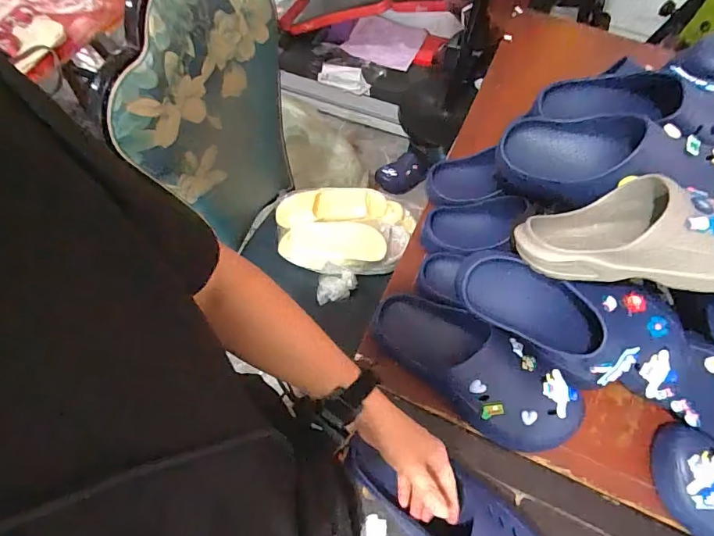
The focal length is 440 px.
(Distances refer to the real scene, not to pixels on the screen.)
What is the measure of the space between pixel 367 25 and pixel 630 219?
182.3 centimetres

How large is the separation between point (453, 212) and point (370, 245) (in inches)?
13.57

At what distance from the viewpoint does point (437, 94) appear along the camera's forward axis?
192.7 cm

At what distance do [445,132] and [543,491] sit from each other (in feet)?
5.479

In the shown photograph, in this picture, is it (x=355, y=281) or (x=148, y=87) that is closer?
(x=148, y=87)

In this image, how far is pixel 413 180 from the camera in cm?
176.3

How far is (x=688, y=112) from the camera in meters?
0.554

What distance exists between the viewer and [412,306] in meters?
0.651

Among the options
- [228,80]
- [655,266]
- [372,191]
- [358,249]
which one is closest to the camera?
[655,266]

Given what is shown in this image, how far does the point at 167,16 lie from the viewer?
2.199 ft

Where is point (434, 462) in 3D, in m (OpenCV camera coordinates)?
(0.082, 0.205, 0.458)

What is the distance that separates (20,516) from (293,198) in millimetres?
1027

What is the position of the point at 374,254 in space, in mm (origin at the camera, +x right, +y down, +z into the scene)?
(42, -32, 1032)

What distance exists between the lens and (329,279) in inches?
43.41

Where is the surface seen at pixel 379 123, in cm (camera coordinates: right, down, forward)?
(9.8, -63.6, 192.1)

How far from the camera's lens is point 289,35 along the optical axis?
2028mm

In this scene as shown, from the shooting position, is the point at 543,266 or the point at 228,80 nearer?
the point at 543,266

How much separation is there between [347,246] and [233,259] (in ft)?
2.025

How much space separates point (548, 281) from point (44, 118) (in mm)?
539

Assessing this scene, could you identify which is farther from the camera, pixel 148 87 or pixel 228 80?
pixel 228 80

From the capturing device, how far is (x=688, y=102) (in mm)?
558

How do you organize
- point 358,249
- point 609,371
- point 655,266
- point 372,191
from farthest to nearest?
point 372,191 > point 358,249 > point 609,371 > point 655,266

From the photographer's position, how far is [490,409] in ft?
1.837
